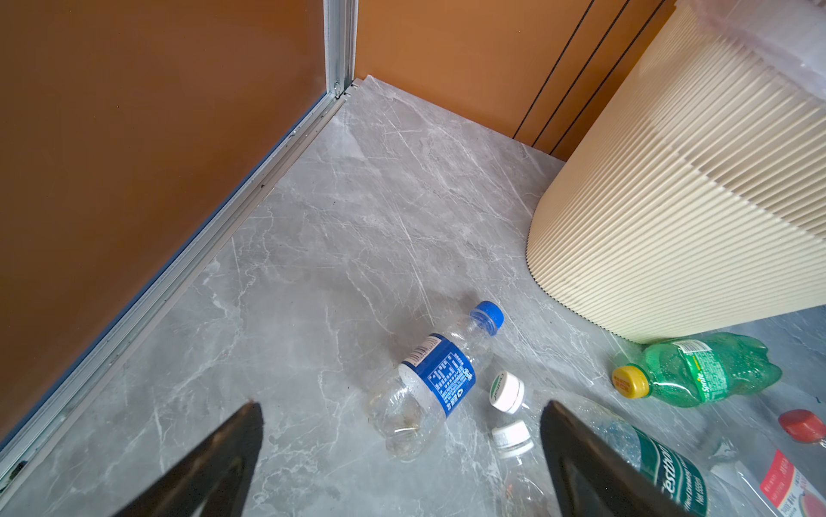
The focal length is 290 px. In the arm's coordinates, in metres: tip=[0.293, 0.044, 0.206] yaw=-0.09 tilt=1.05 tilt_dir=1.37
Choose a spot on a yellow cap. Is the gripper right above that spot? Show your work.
Yellow cap: pixel (629, 379)
Spot straight below the gripper: (355, 443)
Error right in the image ~ 0.278 m
Error up in the image ~ 0.052 m
Image right, in the arm's axes = (cos(yaw), sin(yaw)) = (cos(-0.09), sin(-0.09)) = (0.996, -0.090)
Image up, in the arm's axes = (-sin(yaw), cos(yaw)) = (0.090, 0.996)
Move = error right * image right + error up * image up = 0.278 * (0.996, -0.090) + 0.052 * (0.090, 0.996) = (0.282, 0.027) m
Target = tip + move = (0.293, 0.044) + (0.282, 0.027) = (0.575, 0.071) m
Distance to move = sqrt(0.282**2 + 0.027**2) = 0.283 m
Lined up (within 0.02 m)? 0.283 >= 0.02, so no
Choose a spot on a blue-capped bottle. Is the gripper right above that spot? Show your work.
Blue-capped bottle: pixel (417, 393)
Spot straight below the gripper: (355, 443)
Error right in the image ~ 0.043 m
Error up in the image ~ 0.031 m
Image right, in the arm's axes = (cos(yaw), sin(yaw)) = (cos(-0.09), sin(-0.09)) = (0.996, -0.090)
Image up, in the arm's axes = (-sin(yaw), cos(yaw)) = (0.090, 0.996)
Move = error right * image right + error up * image up = 0.043 * (0.996, -0.090) + 0.031 * (0.090, 0.996) = (0.046, 0.027) m
Target = tip + move = (0.293, 0.044) + (0.046, 0.027) = (0.339, 0.071) m
Distance to move = sqrt(0.046**2 + 0.027**2) = 0.053 m
Lined up (within 0.02 m)? 0.053 >= 0.02, so no
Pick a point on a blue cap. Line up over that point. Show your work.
Blue cap: pixel (488, 315)
Spot straight below the gripper: (355, 443)
Error right in the image ~ 0.120 m
Error up in the image ~ 0.101 m
Image right, in the arm's axes = (cos(yaw), sin(yaw)) = (cos(-0.09), sin(-0.09)) = (0.996, -0.090)
Image up, in the arm's axes = (-sin(yaw), cos(yaw)) = (0.090, 0.996)
Move = error right * image right + error up * image up = 0.120 * (0.996, -0.090) + 0.101 * (0.090, 0.996) = (0.129, 0.090) m
Target = tip + move = (0.293, 0.044) + (0.129, 0.090) = (0.422, 0.134) m
Distance to move = sqrt(0.129**2 + 0.090**2) = 0.157 m
Lined up already (within 0.02 m)? 0.157 >= 0.02, so no
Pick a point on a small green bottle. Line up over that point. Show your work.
Small green bottle: pixel (686, 370)
Spot straight below the gripper: (355, 443)
Error right in the image ~ 0.331 m
Error up in the image ~ 0.058 m
Image right, in the arm's axes = (cos(yaw), sin(yaw)) = (cos(-0.09), sin(-0.09)) = (0.996, -0.090)
Image up, in the arm's axes = (-sin(yaw), cos(yaw)) = (0.090, 0.996)
Move = error right * image right + error up * image up = 0.331 * (0.996, -0.090) + 0.058 * (0.090, 0.996) = (0.335, 0.028) m
Target = tip + move = (0.293, 0.044) + (0.335, 0.028) = (0.628, 0.072) m
Distance to move = sqrt(0.335**2 + 0.028**2) = 0.336 m
Lined up already (within 0.02 m)? 0.336 >= 0.02, so no
